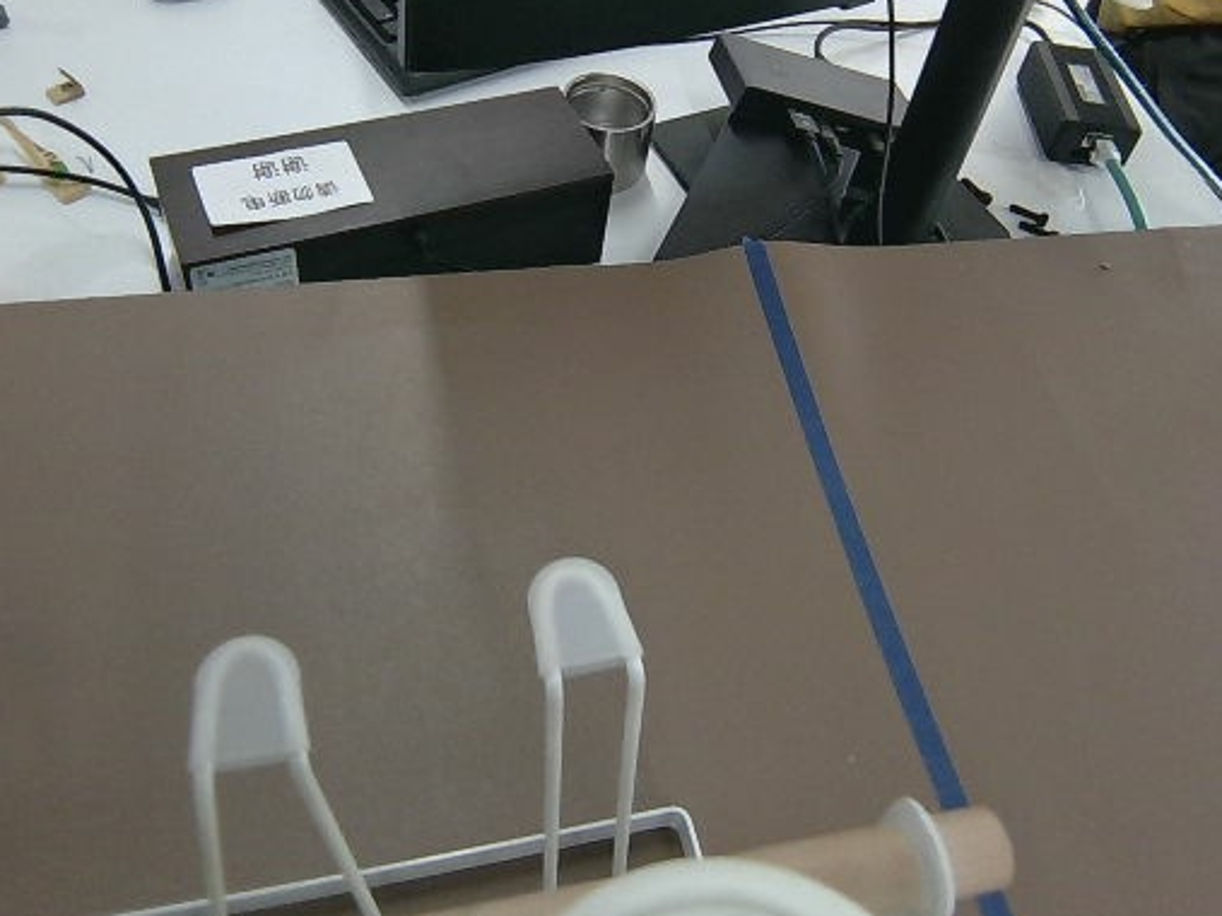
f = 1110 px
Q1. Relative to the cup, is the label on the left or the right in the image?
A1. left

Q2. Keeping the black box at (497, 181) where it is, which way must the label be moved to reach it, right or left?
A2. right

